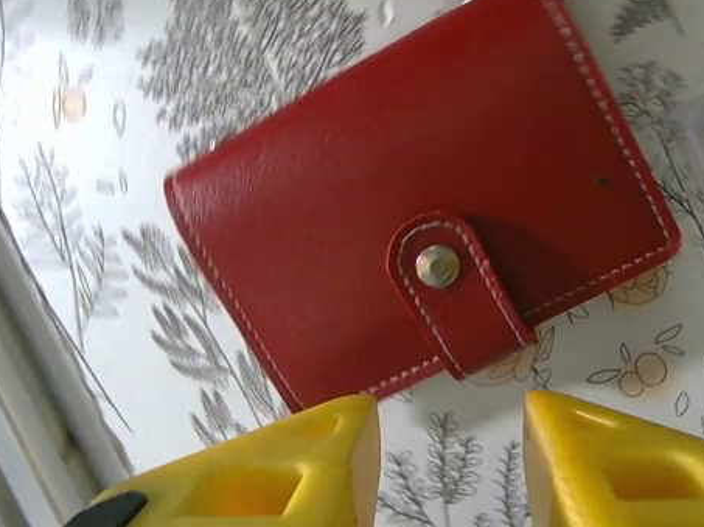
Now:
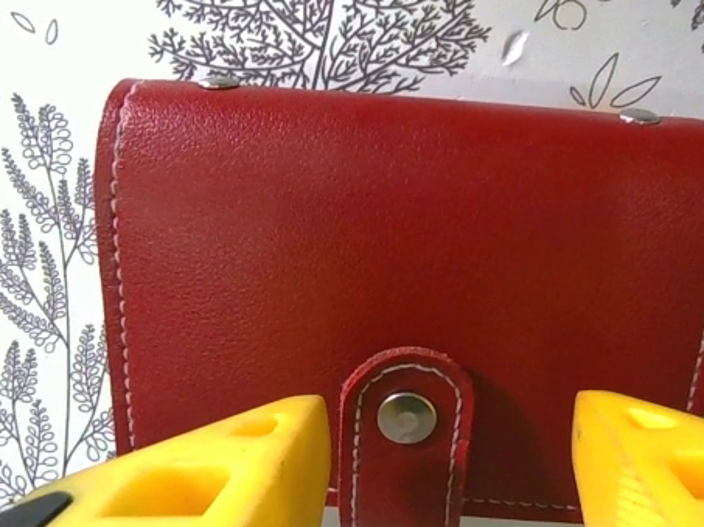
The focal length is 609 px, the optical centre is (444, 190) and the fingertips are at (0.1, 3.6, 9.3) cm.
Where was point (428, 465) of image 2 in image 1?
[475, 293]
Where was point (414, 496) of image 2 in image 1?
[483, 324]
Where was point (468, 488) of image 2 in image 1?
[521, 301]
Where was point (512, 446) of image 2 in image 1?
[528, 253]
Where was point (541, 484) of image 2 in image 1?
[569, 270]
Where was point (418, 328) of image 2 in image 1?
[410, 204]
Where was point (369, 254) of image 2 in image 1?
[354, 179]
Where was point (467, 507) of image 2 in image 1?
[532, 318]
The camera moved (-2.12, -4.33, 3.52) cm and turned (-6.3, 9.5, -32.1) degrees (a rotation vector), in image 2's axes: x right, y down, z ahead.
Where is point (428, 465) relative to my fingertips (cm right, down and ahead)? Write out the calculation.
In image 1: (475, 293)
Lens distortion: small
Corrected for the turn = (475, 293) rotated by (6.3, -9.5, 32.1) degrees = (338, 202)
Disparity in y = 202 − 465 = -263 px
Pixels from centre = 202 − 190 = 12 px
Depth = (focal length × move down − pixels from centre × move ahead) / disparity = (609 × (-4.33) − 12 × 3.52) / (-263) = (-2636.97 − 42.24) / (-263) = -2679.21 / (-263) = 10.2 cm
Right of the camera = (x − centre x) × depth / focal length = (428 − 444) × 10.2 / 609 = -0.3 cm
Down from the camera = (y − centre y) × depth / focal length = (465 − 190) × 10.2 / 609 = 4.6 cm
From the fingertips = (right, down, depth) − fingertips = (-0.3, 4.6, 10.2) − (0.1, 3.6, 9.3) = (-0.4, 1.0, 0.9) cm
Is that point where the fingertips would close? maybe
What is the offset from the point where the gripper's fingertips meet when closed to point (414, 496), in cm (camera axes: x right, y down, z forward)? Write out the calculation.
In image 1: (483, 324)
Lens distortion: small
Corrected for the turn = (483, 324) rotated by (6.3, -9.5, 32.1) degrees = (328, 232)
Disparity in y = 232 − 496 = -264 px
Pixels from centre = 232 − 190 = 42 px
Depth = (focal length × move down − pixels from centre × move ahead) / disparity = (609 × (-4.33) − 42 × 3.52) / (-264) = (-2636.97 − 147.84) / (-264) = -2784.81 / (-264) = 10.5 cm
Right of the camera = (x − centre x) × depth / focal length = (414 − 444) × 10.5 / 609 = -0.5 cm
Down from the camera = (y − centre y) × depth / focal length = (496 − 190) × 10.5 / 609 = 5.3 cm
From the fingertips = (right, down, depth) − fingertips = (-0.5, 5.3, 10.5) − (0.1, 3.6, 9.3) = (-0.6, 1.7, 1.2) cm
Is that point where the fingertips would close? no
